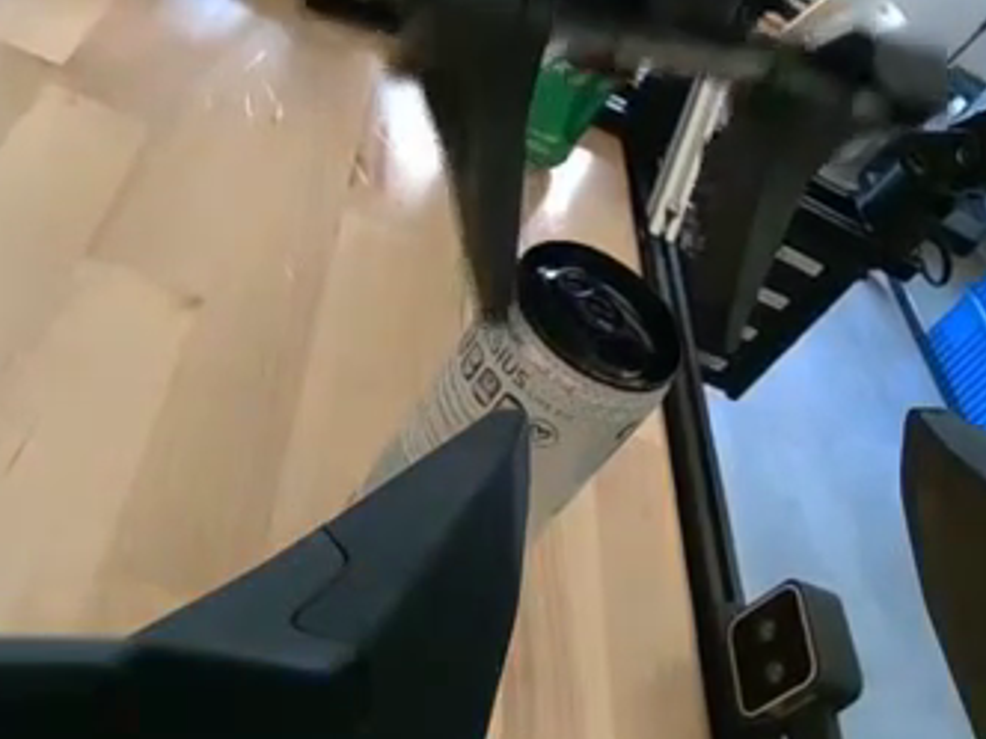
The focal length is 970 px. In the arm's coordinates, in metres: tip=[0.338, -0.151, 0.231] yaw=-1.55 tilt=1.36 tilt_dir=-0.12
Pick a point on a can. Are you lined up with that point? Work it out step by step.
Can: pixel (542, 366)
Spot straight below the gripper: below the image
Error right in the image ≈ 0.018 m
Error up in the image ≈ 0.112 m
Image right, in the arm's axes = (cos(yaw), sin(yaw)) = (cos(-1.55), sin(-1.55)) = (0.021, -1.000)
Image up, in the arm's axes = (-sin(yaw), cos(yaw)) = (1.000, 0.021)
Move = error right · image right + error up · image up = 0.018 · (0.021, -1.000) + 0.112 · (1.000, 0.021) = (0.112, -0.016) m
Target = tip + move = (0.338, -0.151) + (0.112, -0.016) = (0.450, -0.167) m
Distance to move = √(0.112² + (-0.016)²) = 0.113 m
Lined up (within 0.02 m)? 0.113 ≥ 0.02, so no
